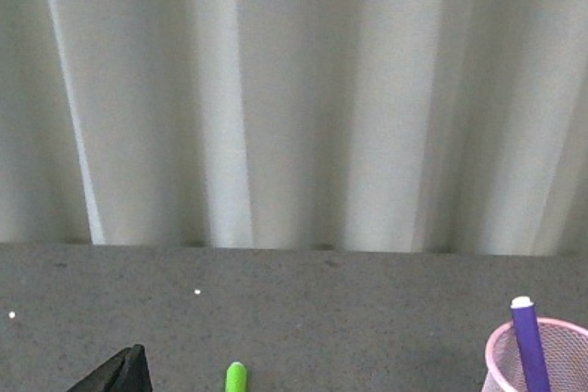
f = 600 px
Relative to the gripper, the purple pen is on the right.
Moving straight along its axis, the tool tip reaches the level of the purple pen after 238 millimetres.
